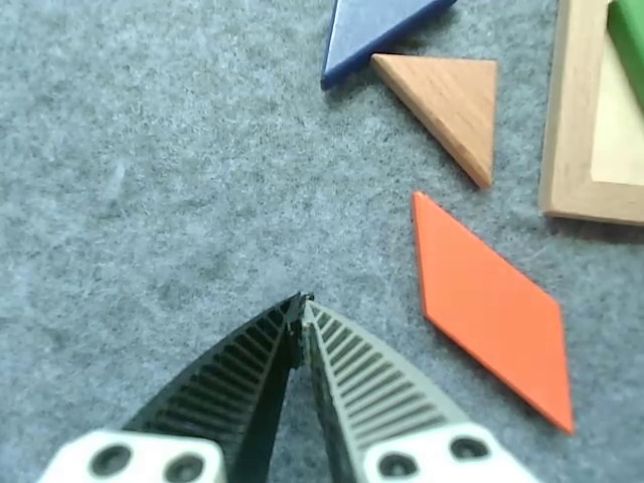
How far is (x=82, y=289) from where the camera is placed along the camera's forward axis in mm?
135

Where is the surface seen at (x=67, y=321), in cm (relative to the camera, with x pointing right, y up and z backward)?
(-7.5, -2.3, -13.5)

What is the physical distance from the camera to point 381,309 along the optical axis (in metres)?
0.130

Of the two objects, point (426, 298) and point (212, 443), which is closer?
point (212, 443)

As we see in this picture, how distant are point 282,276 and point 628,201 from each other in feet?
0.314

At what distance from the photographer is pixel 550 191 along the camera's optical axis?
0.401 ft

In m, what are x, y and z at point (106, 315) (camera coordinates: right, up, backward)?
(-0.064, -0.021, -0.134)

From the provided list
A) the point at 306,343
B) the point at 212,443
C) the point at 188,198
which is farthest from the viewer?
the point at 188,198

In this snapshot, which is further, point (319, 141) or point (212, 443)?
point (319, 141)

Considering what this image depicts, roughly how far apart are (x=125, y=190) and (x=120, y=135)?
0.055 ft

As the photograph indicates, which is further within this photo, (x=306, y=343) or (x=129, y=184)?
(x=129, y=184)

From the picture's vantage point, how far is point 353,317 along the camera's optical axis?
13.1 centimetres

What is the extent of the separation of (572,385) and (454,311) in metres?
0.041

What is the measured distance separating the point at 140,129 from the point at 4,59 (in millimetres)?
50

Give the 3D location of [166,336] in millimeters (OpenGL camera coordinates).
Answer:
(-46, -27, -134)

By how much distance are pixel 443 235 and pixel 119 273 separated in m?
0.094

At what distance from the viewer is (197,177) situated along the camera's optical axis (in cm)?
13.5

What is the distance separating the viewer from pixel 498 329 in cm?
12.0

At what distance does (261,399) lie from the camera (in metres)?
0.091

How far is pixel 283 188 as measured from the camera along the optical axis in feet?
0.439

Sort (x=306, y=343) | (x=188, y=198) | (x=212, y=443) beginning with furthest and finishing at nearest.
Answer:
(x=188, y=198), (x=306, y=343), (x=212, y=443)

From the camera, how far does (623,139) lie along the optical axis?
0.128m

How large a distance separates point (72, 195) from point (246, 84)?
0.062m
